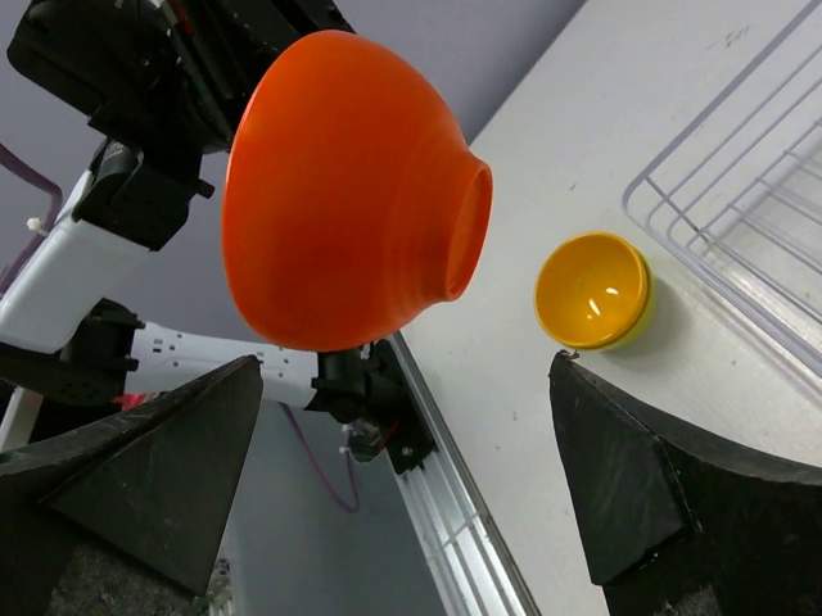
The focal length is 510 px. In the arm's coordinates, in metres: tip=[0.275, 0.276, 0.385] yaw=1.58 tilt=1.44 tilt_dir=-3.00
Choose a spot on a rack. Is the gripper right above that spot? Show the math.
Rack: pixel (737, 217)
Where the gripper would land: (759, 499)
Offset right in the picture ~ 0.052 m (measured in the arm's xy plane; from this camera angle, the point appears left of the landing spot)
Offset up in the picture ~ 0.239 m
Picture right, in the arm's axes = (cos(yaw), sin(yaw)) = (cos(1.58), sin(1.58)) = (-0.009, 1.000)
Picture up, in the arm's axes = (-sin(yaw), cos(yaw)) = (-1.000, -0.009)
Move = offset right * picture right + offset up * picture up = 0.052 * (-0.009, 1.000) + 0.239 * (-1.000, -0.009) = (-0.239, 0.050) m
Goal = tip + move = (0.275, 0.276) + (-0.239, 0.050) = (0.036, 0.326) m
Distance to move = sqrt((-0.239)**2 + 0.050**2) = 0.244 m
Lined up (within 0.02 m)? 0.244 >= 0.02, so no
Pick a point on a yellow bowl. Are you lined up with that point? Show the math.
Yellow bowl: pixel (595, 294)
Where the gripper would land: (759, 499)
Offset right in the picture ~ -0.083 m
Offset up in the picture ~ 0.200 m
Picture right, in the arm's axes = (cos(yaw), sin(yaw)) = (cos(1.58), sin(1.58)) = (-0.009, 1.000)
Picture up, in the arm's axes = (-sin(yaw), cos(yaw)) = (-1.000, -0.009)
Move = offset right * picture right + offset up * picture up = -0.083 * (-0.009, 1.000) + 0.200 * (-1.000, -0.009) = (-0.199, -0.085) m
Goal = tip + move = (0.275, 0.276) + (-0.199, -0.085) = (0.076, 0.191) m
Distance to move = sqrt((-0.199)**2 + (-0.085)**2) = 0.216 m
Lined up (within 0.02 m)? 0.216 >= 0.02, so no
